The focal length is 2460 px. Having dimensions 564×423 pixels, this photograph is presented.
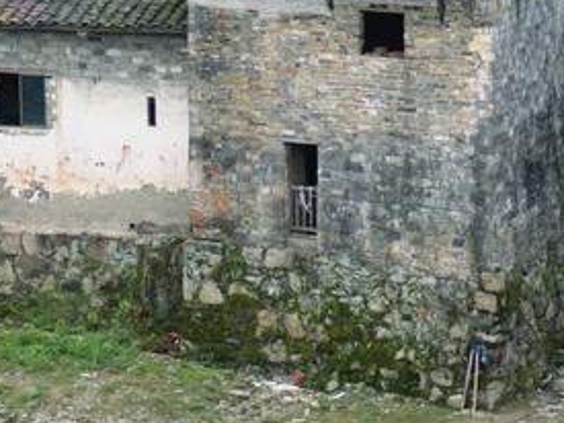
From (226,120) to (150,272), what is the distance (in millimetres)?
2527

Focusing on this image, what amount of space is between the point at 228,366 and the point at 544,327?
4071 millimetres

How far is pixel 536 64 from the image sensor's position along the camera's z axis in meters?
31.2

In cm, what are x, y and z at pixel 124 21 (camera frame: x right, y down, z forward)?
(-205, -247, 3197)

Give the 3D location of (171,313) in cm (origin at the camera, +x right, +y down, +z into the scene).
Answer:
(-146, 134, 3247)

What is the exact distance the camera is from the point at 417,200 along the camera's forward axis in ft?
99.8

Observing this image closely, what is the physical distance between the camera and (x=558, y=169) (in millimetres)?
32151

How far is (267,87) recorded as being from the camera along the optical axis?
31.1m

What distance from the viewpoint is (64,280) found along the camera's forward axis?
33361 mm

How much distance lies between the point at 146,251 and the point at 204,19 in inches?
133

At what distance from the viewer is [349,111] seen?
30.7m

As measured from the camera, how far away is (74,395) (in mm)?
31390

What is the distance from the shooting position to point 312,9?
30.6 metres

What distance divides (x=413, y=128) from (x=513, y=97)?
1.38 metres

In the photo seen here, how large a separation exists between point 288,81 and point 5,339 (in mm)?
5373

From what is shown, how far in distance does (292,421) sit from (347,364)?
129 cm

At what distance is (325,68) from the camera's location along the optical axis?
30.7m

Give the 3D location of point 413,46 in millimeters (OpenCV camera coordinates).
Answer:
(1591, -2004, 30029)
